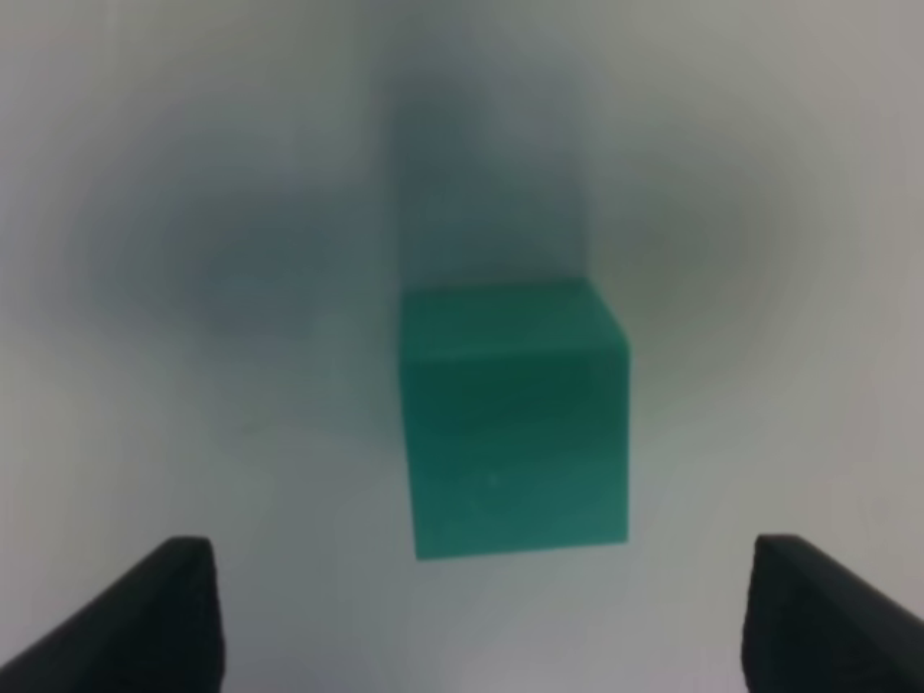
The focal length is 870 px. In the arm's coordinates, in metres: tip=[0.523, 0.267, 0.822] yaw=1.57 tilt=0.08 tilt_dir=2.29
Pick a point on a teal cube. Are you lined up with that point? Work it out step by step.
Teal cube: pixel (514, 371)
Where the gripper would land: (464, 376)
Offset right in the picture: about 0.007 m
Offset up in the picture: about 0.017 m
Picture right, in the arm's axes = (cos(yaw), sin(yaw)) = (cos(1.57), sin(1.57)) = (0.001, 1.000)
Picture up, in the arm's axes = (-sin(yaw), cos(yaw)) = (-1.000, 0.001)
Move = offset right * picture right + offset up * picture up = 0.007 * (0.001, 1.000) + 0.017 * (-1.000, 0.001) = (-0.017, 0.007) m
Goal = tip + move = (0.523, 0.267) + (-0.017, 0.007) = (0.506, 0.274) m
Length of the move = sqrt((-0.017)^2 + 0.007^2) = 0.018 m
Lined up (within 0.02 m)? 0.018 < 0.02, so yes
